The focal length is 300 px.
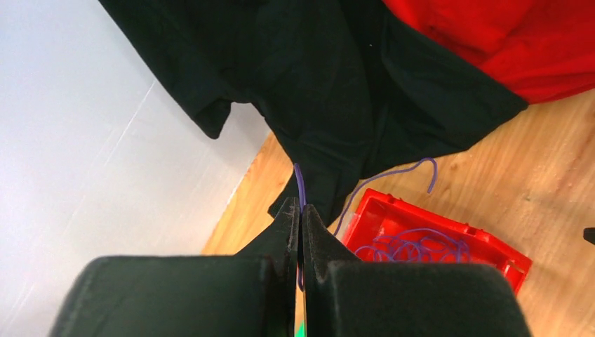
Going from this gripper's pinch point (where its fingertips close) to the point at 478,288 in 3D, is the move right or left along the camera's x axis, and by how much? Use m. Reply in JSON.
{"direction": "right", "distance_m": 0.020}

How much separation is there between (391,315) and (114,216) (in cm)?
49.8

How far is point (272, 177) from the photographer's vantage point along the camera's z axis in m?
0.555

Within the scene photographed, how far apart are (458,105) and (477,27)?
89mm

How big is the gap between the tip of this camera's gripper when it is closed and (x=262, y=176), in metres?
0.427

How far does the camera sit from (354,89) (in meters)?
0.381

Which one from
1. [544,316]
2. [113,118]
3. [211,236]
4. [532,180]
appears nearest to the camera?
[544,316]

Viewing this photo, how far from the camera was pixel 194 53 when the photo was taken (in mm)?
291

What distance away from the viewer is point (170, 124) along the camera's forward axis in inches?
17.66

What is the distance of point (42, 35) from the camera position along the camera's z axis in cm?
31.4

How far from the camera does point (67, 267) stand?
0.416 m

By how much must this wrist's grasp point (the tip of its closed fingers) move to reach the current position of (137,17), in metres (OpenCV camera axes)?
(-0.136, -0.146, 0.100)

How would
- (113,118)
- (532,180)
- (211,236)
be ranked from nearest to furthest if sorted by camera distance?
(532,180) → (113,118) → (211,236)

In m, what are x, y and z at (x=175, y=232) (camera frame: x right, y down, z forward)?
(-0.222, 0.105, 0.524)

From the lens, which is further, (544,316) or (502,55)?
(502,55)

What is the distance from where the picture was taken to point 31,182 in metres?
0.352

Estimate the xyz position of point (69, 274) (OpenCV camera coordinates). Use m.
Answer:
(-0.329, 0.145, 0.421)

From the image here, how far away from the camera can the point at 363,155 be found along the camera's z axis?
41.9 centimetres

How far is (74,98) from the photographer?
0.353 m

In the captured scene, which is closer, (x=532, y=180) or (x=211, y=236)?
(x=532, y=180)

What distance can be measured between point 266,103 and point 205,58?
88 mm

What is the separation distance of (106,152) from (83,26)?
15.2 cm

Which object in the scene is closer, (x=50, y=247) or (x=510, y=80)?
(x=510, y=80)

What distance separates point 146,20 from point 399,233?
1.216 ft

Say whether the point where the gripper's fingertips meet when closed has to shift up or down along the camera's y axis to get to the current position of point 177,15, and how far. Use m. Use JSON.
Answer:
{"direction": "up", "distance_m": 0.154}

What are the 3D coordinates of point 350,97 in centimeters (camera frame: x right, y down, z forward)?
(6.0, -9.4, 38.5)

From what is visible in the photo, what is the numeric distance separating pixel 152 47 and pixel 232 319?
0.302 metres
